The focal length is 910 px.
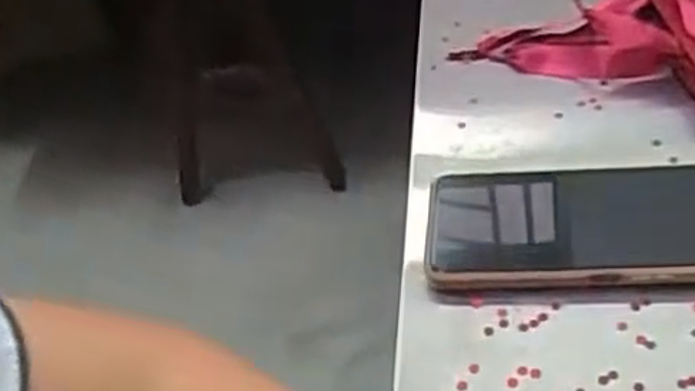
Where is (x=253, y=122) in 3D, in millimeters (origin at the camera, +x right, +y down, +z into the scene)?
(-169, -134, 1677)

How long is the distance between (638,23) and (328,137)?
1.081 m

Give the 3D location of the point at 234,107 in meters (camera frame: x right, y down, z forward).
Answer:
(-0.203, -0.160, 1.681)

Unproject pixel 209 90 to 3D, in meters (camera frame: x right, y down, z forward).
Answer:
(-0.251, -0.193, 1.699)

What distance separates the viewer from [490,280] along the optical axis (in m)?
0.461

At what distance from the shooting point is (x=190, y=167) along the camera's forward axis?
1743mm

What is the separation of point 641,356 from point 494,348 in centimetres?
7.0

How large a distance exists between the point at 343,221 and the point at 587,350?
1.237m

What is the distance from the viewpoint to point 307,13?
59.68 inches

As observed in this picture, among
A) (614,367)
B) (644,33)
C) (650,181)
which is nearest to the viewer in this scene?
(614,367)

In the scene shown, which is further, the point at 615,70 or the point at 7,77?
the point at 7,77

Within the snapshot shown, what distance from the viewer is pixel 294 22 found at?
5.045 feet

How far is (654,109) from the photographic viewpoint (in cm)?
54.7

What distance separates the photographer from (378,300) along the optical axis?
5.455 ft

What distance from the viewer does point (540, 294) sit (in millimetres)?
452

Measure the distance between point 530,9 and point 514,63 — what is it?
0.097 meters

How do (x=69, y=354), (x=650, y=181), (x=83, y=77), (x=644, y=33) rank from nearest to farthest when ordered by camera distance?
(x=69, y=354)
(x=650, y=181)
(x=644, y=33)
(x=83, y=77)

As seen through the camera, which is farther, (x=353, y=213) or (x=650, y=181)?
(x=353, y=213)

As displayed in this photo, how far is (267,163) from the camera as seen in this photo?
5.551ft

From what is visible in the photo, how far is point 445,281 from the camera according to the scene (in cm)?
46.7

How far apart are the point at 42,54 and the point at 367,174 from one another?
71.7cm

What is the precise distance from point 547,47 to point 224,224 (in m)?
1.232

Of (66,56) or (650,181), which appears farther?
(66,56)
